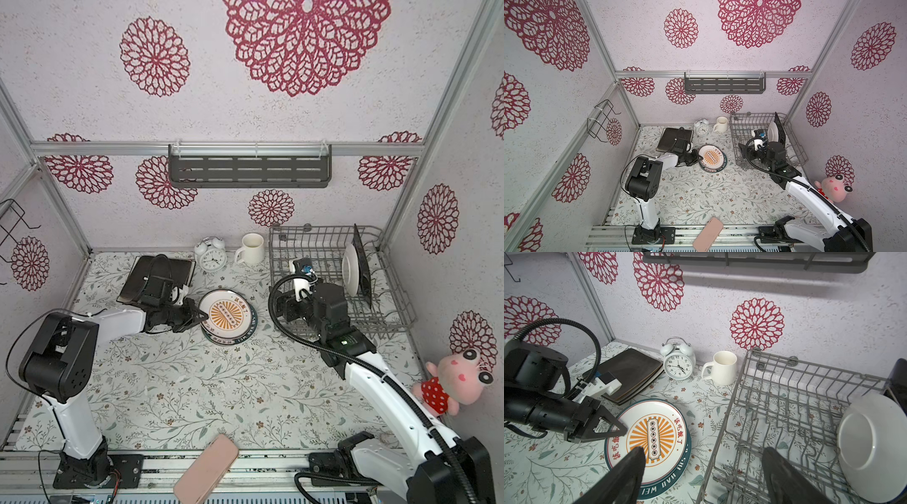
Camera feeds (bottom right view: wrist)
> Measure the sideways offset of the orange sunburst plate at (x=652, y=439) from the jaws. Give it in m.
left 0.130 meters
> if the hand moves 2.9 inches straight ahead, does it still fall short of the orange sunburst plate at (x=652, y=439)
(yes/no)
yes
